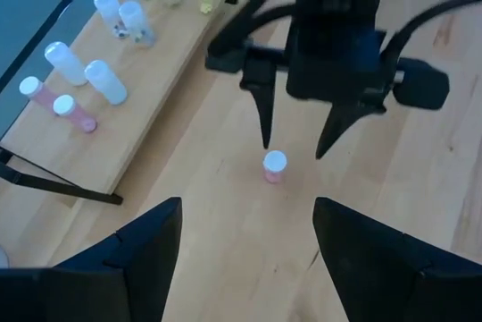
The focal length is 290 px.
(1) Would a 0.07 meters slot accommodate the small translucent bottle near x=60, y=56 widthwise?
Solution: Yes
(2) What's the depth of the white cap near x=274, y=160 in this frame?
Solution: 0.348 meters or so.
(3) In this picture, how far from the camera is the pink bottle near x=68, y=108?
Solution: Estimated at 0.356 meters.
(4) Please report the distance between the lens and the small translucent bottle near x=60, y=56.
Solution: About 0.392 meters.
